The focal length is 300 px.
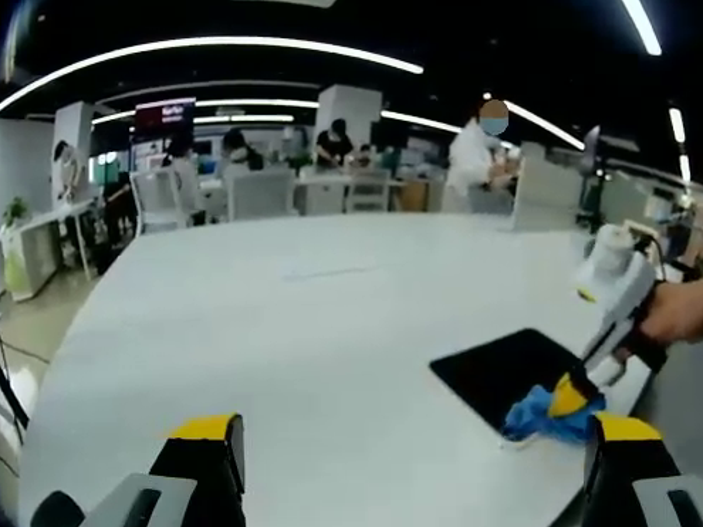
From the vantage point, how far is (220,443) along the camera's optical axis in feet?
0.263

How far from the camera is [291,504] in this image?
0.188m

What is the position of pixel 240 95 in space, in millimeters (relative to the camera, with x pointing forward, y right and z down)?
(4556, -2104, -2989)

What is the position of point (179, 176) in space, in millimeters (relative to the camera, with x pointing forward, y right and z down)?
(1878, -1276, -636)

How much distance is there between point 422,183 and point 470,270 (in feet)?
11.845

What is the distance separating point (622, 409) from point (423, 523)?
31.5 centimetres

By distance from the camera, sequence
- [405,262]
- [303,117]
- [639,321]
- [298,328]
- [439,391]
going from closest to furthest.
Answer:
[639,321], [439,391], [298,328], [405,262], [303,117]

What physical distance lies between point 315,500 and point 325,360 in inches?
7.98

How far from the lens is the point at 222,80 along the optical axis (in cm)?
409.6

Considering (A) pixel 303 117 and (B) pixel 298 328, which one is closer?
(B) pixel 298 328

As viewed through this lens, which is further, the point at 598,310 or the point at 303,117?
the point at 303,117

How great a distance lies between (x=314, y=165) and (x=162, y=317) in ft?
11.376

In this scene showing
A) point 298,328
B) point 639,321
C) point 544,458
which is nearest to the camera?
point 639,321

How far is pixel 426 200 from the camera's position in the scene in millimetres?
4159

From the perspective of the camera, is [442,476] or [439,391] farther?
[439,391]

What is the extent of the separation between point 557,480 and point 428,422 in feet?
0.508

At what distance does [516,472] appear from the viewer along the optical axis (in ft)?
0.664

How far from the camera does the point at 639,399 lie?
0.247 m

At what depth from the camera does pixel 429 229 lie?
1153mm

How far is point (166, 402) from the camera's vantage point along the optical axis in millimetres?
285

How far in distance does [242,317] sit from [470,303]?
0.426 m

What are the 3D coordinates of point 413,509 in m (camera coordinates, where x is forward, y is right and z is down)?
(0.183, 0.042, 0.202)

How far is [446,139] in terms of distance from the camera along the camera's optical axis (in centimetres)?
508.0
